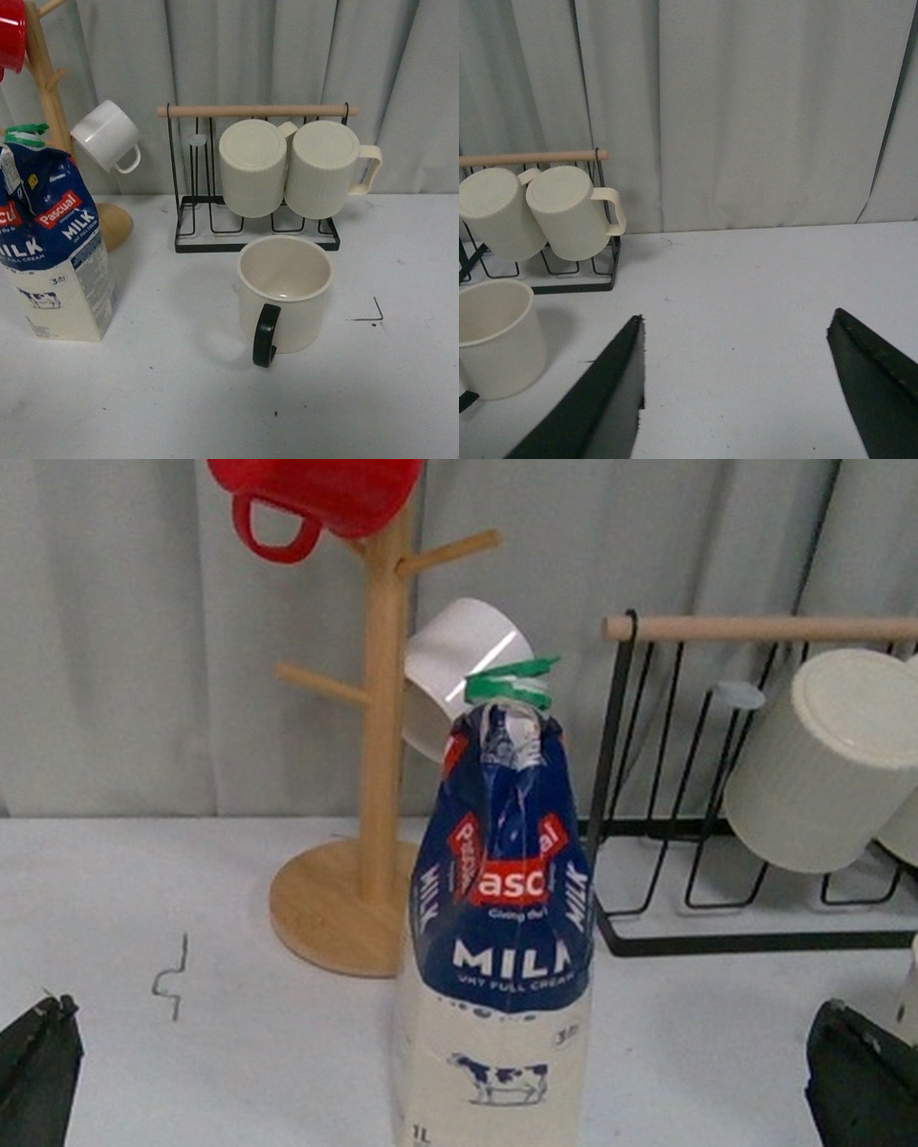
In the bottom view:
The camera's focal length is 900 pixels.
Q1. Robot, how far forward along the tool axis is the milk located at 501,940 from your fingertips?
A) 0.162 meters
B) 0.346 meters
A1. A

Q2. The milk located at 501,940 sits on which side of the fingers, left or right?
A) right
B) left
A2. A

